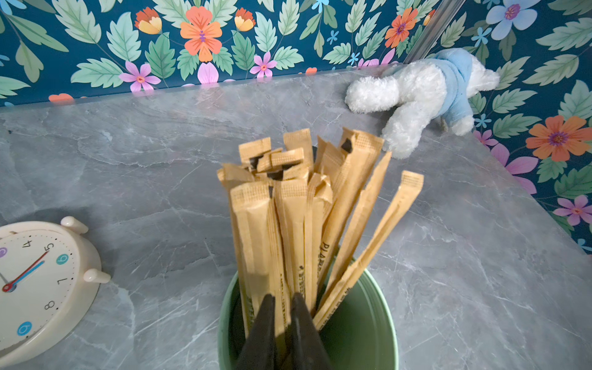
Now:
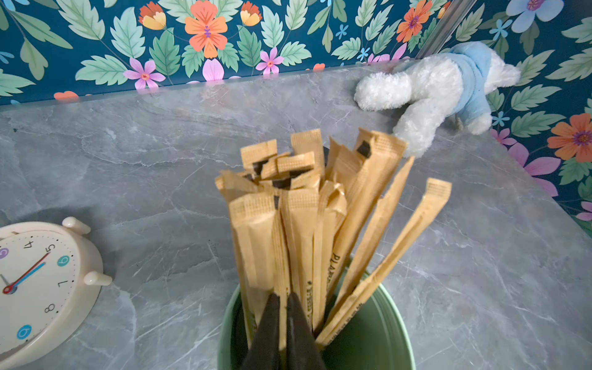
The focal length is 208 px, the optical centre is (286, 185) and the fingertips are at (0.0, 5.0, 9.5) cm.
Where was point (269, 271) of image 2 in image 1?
[265, 256]
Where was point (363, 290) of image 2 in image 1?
[350, 275]
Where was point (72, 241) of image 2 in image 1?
[71, 240]
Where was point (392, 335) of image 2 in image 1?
[378, 320]
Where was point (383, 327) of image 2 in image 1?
[370, 312]
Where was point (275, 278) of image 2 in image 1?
[270, 264]
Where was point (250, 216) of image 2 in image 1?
[248, 202]
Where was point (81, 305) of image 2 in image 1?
[80, 302]
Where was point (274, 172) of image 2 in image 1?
[268, 166]
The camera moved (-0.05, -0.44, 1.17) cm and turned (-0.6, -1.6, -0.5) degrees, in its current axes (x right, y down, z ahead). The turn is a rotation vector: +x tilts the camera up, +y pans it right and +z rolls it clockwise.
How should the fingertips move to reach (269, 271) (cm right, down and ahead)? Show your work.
Match in image 1: (265, 256)
Lens distortion: small
With the camera's turn undone = (265, 256) rotated by (0.6, 1.6, 0.5) degrees = (270, 253)
Shift in y = 253 - 271 = -18 px
Pixels from centre = 253 - 185 = 68 px
Depth = (focal length * move down - pixels from centre * move ahead) / shift = (208 * (-0.44) - 68 * 1.17) / (-18) = (-91.52 - 79.56) / (-18) = -171.08 / (-18) = 9.5 cm
Right of the camera: about -0.8 cm
Down from the camera: about 3.7 cm
From the fingertips = (right, down, depth) - fingertips = (-0.8, 3.7, 9.5) - (0.0, 5.0, 9.5) = (-0.8, -1.3, 0.0) cm
Would the fingertips close on that exact spot? maybe
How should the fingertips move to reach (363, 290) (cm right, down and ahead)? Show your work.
Match in image 1: (350, 275)
Lens distortion: small
With the camera's turn undone = (350, 275) rotated by (0.6, 1.6, 0.5) degrees = (355, 274)
Shift in y = 274 - 290 = -16 px
Pixels from centre = 274 - 185 = 89 px
Depth = (focal length * move down - pixels from centre * move ahead) / shift = (208 * (-0.44) - 89 * 1.17) / (-16) = (-91.52 - 104.13) / (-16) = -195.65 / (-16) = 12.2 cm
Right of the camera: about 4.6 cm
Down from the camera: about 5.8 cm
From the fingertips = (right, down, depth) - fingertips = (4.6, 5.8, 12.2) - (0.0, 5.0, 9.5) = (4.6, 0.8, 2.7) cm
Would the fingertips close on that exact spot? no
